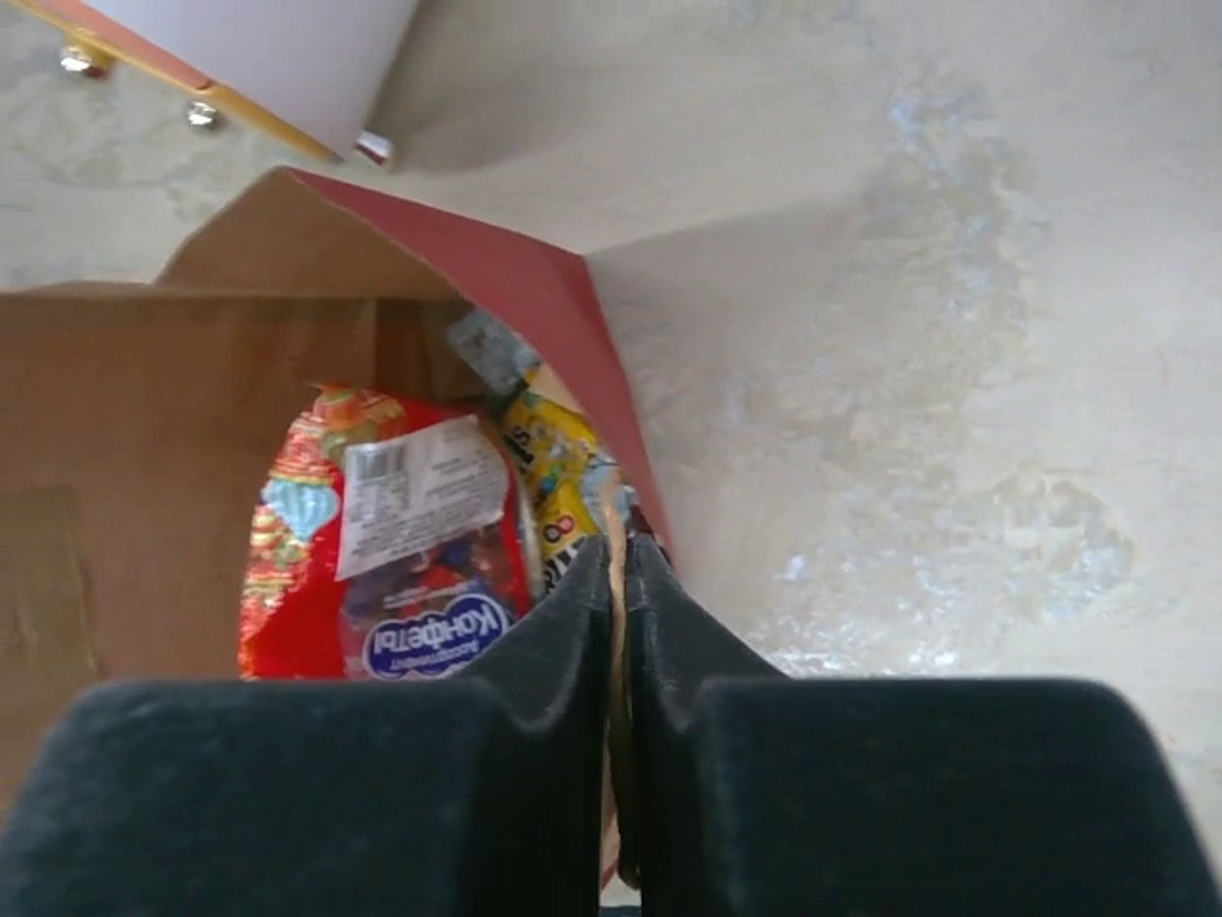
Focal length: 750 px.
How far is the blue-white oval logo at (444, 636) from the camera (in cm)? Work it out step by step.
Actual size ~ 7.0 cm
Edges: (366, 663), (507, 616)
Apparent size = sqrt((507 - 366)**2 + (663 - 616)**2) = 149 px
Distance = focal length * actual size / apparent size = 750 * 7.0 / 149 = 35.2 cm
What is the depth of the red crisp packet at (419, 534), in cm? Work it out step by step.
Actual size ~ 12.9 cm
Edges: (253, 531), (522, 536)
Apparent size = sqrt((522 - 253)**2 + (536 - 531)**2) = 269 px
Distance = focal length * actual size / apparent size = 750 * 12.9 / 269 = 36.0 cm
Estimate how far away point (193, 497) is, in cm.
33.9
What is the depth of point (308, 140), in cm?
35.7
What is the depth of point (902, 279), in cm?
41.1
